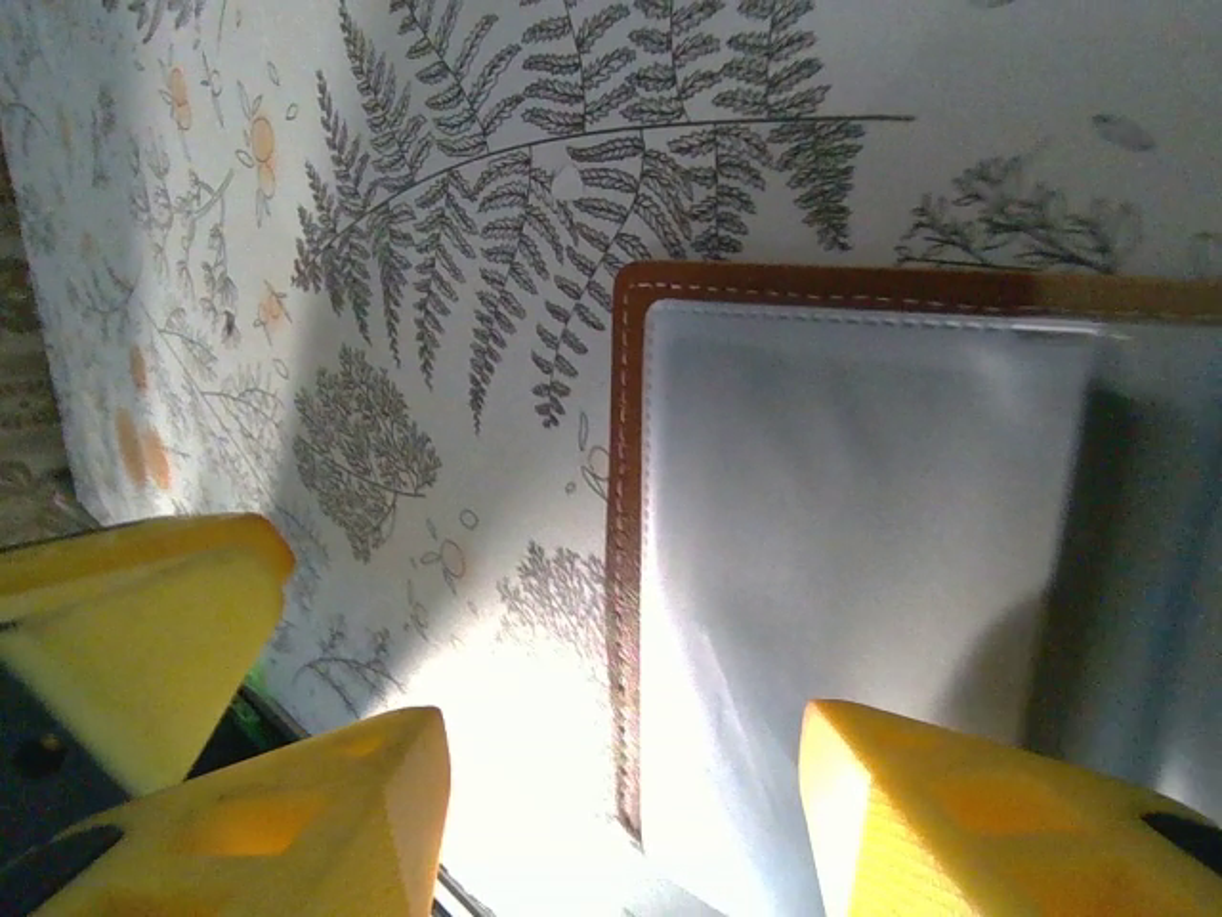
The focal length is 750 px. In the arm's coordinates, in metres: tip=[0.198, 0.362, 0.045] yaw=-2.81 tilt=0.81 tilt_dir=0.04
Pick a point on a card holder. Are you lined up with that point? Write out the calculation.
Card holder: at (1079, 367)
Where the gripper would land if lowered vertically: (723, 681)
Offset right in the image ≈ 0.040 m
Offset up in the image ≈ 0.048 m
Image right, in the arm's axes = (cos(yaw), sin(yaw)) = (cos(-2.81), sin(-2.81)) = (-0.946, -0.326)
Image up, in the arm's axes = (-sin(yaw), cos(yaw)) = (0.326, -0.946)
Move = offset right * image right + offset up * image up = 0.040 * (-0.946, -0.326) + 0.048 * (0.326, -0.946) = (-0.022, -0.058) m
Goal = tip + move = (0.198, 0.362) + (-0.022, -0.058) = (0.176, 0.304) m
Distance to move = sqrt((-0.022)^2 + (-0.058)^2) = 0.062 m
Lined up (within 0.02 m)? 0.062 >= 0.02, so no
